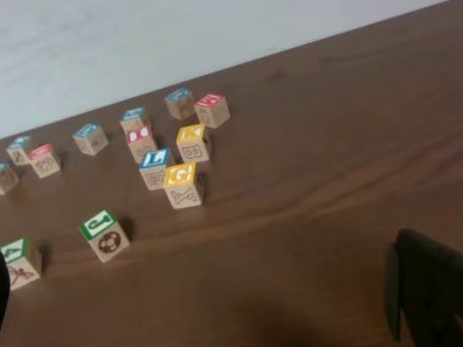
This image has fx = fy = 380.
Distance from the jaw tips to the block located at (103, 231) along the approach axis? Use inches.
Around 7.5 inches
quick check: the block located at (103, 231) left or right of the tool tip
Left
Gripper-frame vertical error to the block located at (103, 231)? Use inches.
Down 5.5 inches
